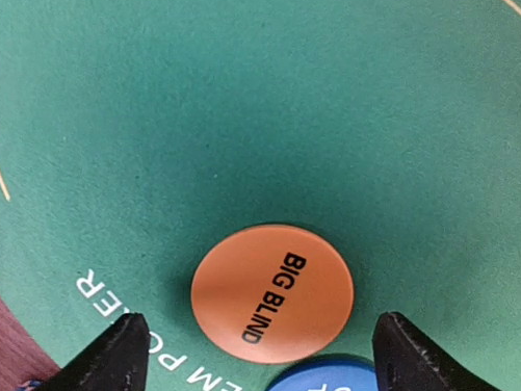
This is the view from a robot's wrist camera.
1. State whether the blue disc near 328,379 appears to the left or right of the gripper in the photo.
right
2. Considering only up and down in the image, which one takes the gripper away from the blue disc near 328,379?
up
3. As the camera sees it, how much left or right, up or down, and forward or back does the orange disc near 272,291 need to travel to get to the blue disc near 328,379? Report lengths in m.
right: 0.020 m, down: 0.037 m, forward: 0.003 m
